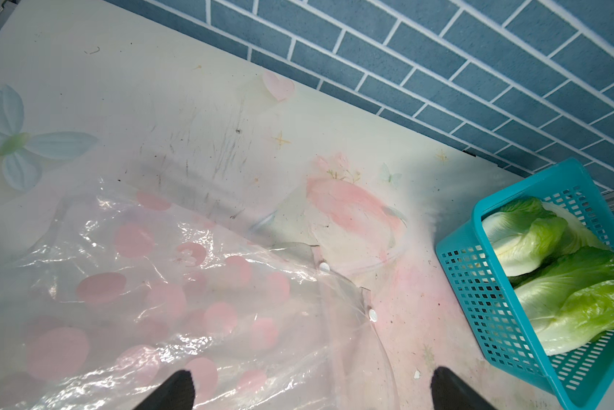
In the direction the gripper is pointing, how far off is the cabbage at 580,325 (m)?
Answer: The cabbage at 580,325 lies ahead of the gripper tips, along the gripper axis, by 0.163 meters.
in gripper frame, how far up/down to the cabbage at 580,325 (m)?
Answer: The up/down move of the end effector in its own frame that lines it up with the cabbage at 580,325 is 0.147 meters down.
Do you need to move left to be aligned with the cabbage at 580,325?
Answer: no
